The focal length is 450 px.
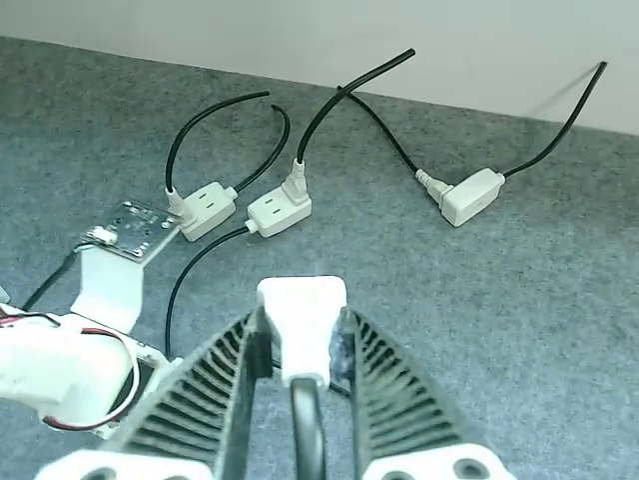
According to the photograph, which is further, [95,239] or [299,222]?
[299,222]

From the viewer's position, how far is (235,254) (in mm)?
378

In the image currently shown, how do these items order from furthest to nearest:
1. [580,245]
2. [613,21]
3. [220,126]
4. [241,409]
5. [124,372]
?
[220,126] → [580,245] → [613,21] → [124,372] → [241,409]

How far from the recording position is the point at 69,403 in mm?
210

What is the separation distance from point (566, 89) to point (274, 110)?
0.867 ft

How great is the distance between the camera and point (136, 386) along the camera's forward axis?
0.757 feet

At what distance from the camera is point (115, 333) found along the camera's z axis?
0.227 m

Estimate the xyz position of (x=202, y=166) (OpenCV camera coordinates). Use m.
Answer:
(-0.119, -0.068, 0.417)

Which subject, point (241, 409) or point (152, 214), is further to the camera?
point (152, 214)

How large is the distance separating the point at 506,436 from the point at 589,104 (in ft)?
0.950

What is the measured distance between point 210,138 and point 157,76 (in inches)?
4.00

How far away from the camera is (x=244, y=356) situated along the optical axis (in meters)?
0.108

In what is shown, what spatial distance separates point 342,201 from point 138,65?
0.269 m

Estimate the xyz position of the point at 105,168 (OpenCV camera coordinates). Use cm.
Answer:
(-20.9, -6.7, 41.9)

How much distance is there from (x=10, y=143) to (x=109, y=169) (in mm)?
110

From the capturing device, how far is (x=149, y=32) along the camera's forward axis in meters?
0.446

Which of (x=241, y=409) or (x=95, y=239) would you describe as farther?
(x=95, y=239)

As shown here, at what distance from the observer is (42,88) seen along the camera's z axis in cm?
46.3

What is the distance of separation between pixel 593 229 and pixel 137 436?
392 mm

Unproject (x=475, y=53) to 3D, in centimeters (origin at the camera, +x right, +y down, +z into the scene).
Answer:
(12.2, -15.7, 38.1)

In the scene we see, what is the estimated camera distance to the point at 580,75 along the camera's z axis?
1.225 feet

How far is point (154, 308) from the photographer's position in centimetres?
36.0

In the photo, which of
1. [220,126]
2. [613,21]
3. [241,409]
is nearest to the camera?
[241,409]
